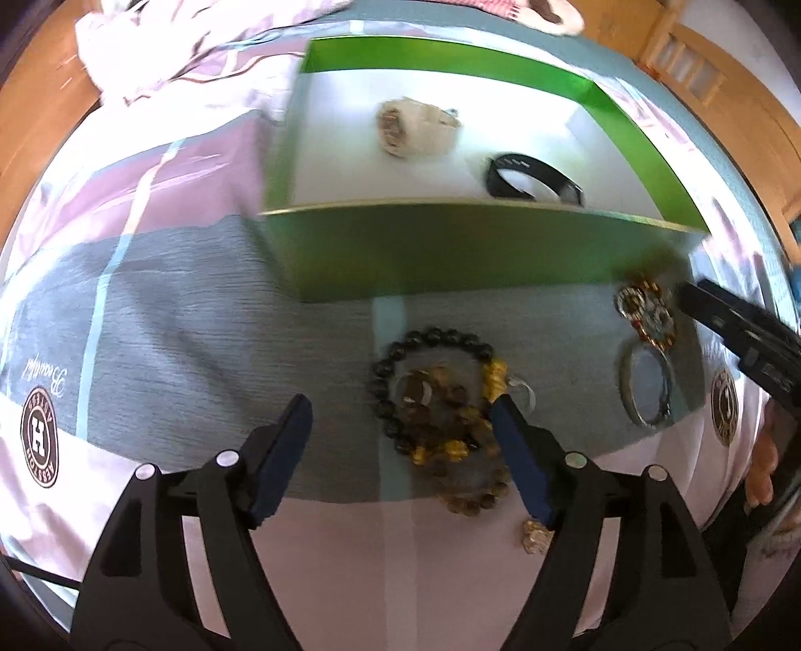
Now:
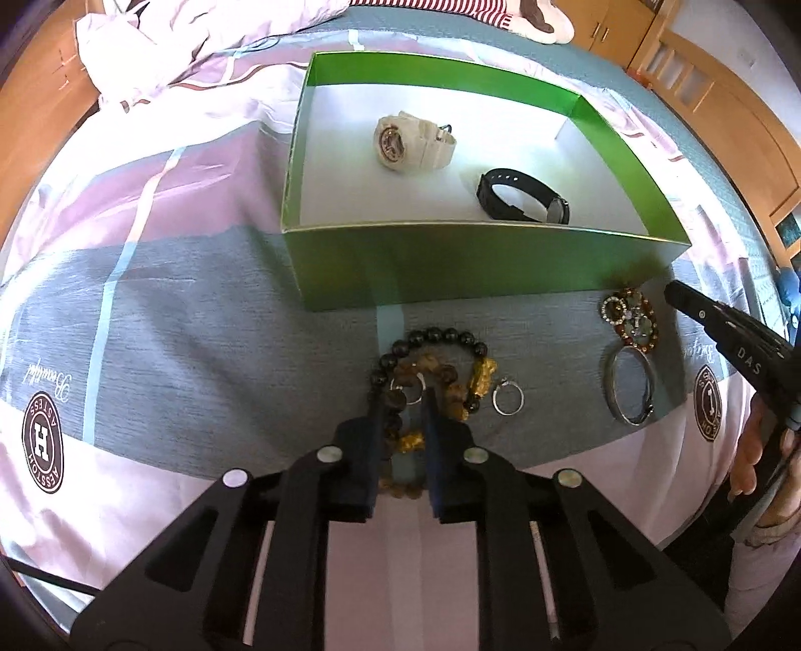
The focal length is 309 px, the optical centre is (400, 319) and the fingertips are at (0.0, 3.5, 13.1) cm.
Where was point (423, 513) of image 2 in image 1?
[421, 522]
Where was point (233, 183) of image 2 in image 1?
[229, 172]
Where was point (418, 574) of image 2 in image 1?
[414, 587]
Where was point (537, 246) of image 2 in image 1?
[549, 231]
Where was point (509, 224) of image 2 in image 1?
[518, 205]
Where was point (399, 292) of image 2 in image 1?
[400, 283]
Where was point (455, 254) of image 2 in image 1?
[459, 239]
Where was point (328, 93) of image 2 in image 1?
[327, 79]
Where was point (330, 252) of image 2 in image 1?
[321, 236]
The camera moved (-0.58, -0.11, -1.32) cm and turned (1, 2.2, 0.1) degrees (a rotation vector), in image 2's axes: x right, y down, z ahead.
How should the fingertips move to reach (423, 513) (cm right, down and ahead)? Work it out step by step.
Match in image 1: (421, 522)
Lens distortion: too large to triangulate
Depth ≈ 13.5 cm
Right of the camera ≈ 1.2 cm
Down from the camera ≈ 9.9 cm
From the fingertips = (right, down, depth) - fingertips = (1.2, 9.9, 13.5) - (0.0, 3.5, 13.1) = (1.2, 6.4, 0.4) cm
Between the fingers? no
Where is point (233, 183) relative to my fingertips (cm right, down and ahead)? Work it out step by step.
Match in image 1: (229, 172)
Lens distortion: too large to triangulate
Depth ≈ 19.4 cm
Right of the camera ≈ -12.7 cm
Down from the camera ≈ -10.4 cm
From the fingertips = (right, down, depth) - fingertips = (-12.7, -10.4, 19.4) - (0.0, 3.5, 13.1) = (-12.7, -13.9, 6.3) cm
Between the fingers? no
